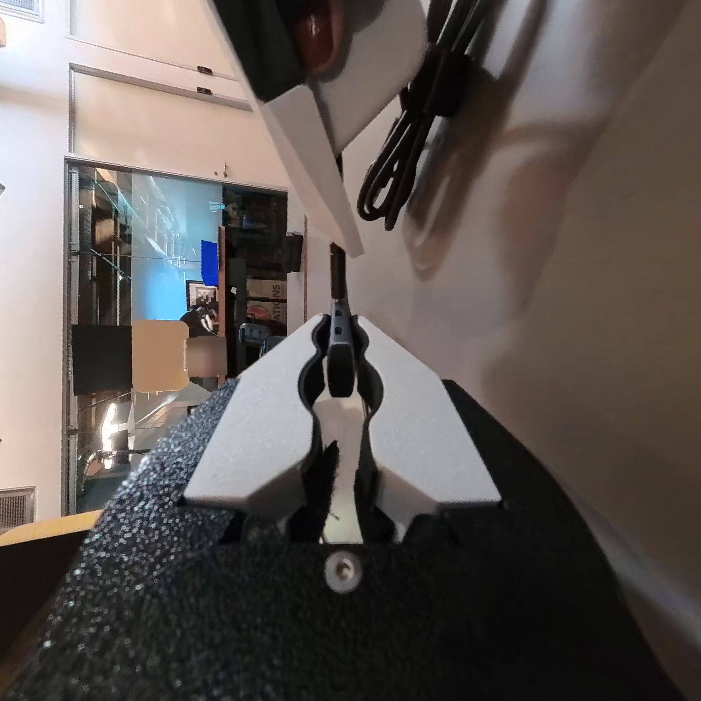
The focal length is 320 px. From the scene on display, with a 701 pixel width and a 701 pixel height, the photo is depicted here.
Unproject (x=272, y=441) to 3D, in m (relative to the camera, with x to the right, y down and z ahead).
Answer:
(-0.019, 0.021, 0.075)

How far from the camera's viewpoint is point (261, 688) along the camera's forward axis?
1.54 inches

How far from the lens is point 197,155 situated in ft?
11.796

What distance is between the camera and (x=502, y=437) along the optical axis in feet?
0.259

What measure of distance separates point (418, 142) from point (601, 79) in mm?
85

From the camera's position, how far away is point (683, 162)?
0.078 meters

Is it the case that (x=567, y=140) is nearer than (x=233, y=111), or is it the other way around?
(x=567, y=140)

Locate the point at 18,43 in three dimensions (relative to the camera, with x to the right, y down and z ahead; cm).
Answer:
(-323.6, -299.0, 299.7)

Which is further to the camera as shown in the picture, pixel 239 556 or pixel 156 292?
pixel 156 292

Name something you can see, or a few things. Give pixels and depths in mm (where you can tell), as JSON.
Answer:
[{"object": "plug", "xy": [337, 272], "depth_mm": 143}, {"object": "hub", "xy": [339, 340], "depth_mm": 112}, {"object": "bundled black cable", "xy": [413, 131]}]

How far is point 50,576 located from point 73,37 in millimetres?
5083

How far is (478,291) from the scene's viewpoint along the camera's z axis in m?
0.140

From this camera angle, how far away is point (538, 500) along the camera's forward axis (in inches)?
2.57

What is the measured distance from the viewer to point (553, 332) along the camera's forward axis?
10.8 centimetres

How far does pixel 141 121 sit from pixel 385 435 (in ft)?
15.599

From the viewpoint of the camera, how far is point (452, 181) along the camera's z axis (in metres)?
0.156

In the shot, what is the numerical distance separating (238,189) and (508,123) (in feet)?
14.195

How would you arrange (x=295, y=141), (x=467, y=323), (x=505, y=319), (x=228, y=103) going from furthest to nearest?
(x=228, y=103), (x=467, y=323), (x=505, y=319), (x=295, y=141)
